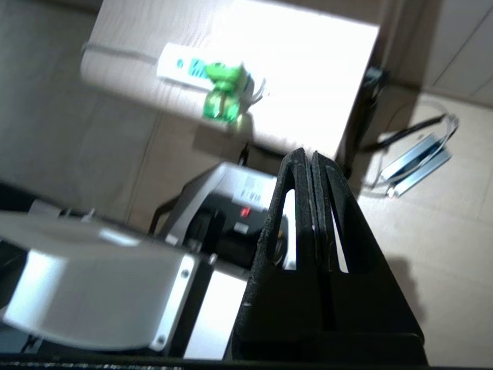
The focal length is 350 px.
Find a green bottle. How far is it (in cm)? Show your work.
Pixel: (227, 77)
Edge pixels: (224, 121), (226, 65)
Apparent span = √((226 − 224)² + (121 − 65)²) = 56 px
True span ≈ 7.5 cm
Depth = focal length × true span ÷ apparent span = 350 × 7.5 ÷ 56 = 46.9 cm
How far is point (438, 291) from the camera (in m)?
1.218
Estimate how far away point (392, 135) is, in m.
1.236
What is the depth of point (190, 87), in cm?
57.5
